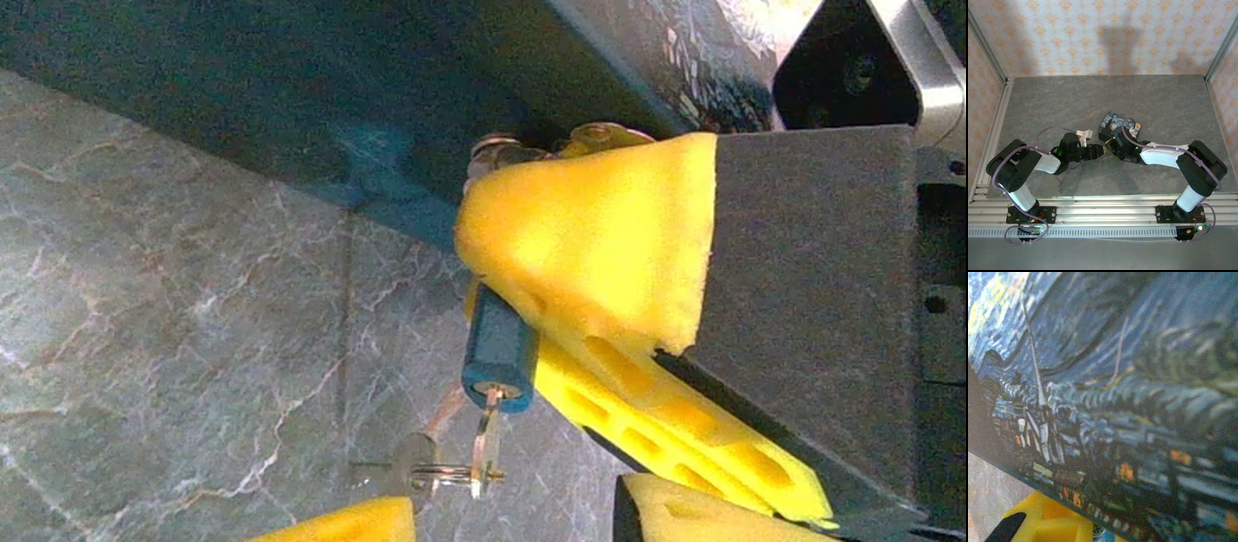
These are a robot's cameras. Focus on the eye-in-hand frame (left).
How far off is the little blue padlock at (500, 352) from whoever took this picture?
Options: 99 mm | 54 mm
99 mm
The gripper needs to line up with the little blue padlock at (500, 352); what side-to-side move does that take?
Left: 2 mm.
